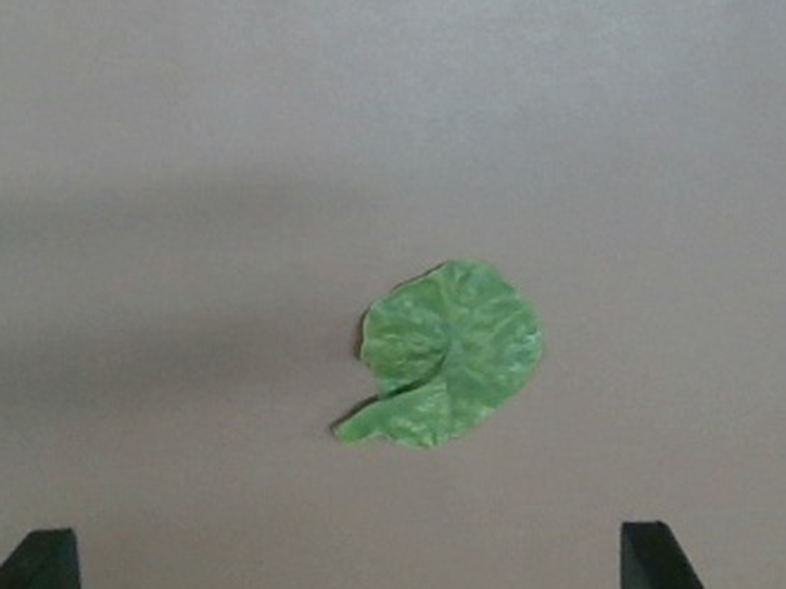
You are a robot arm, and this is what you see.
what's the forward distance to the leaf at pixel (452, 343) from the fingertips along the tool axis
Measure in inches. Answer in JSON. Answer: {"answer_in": 16.4}
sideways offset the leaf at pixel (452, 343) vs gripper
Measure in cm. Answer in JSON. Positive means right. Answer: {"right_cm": 3.9}
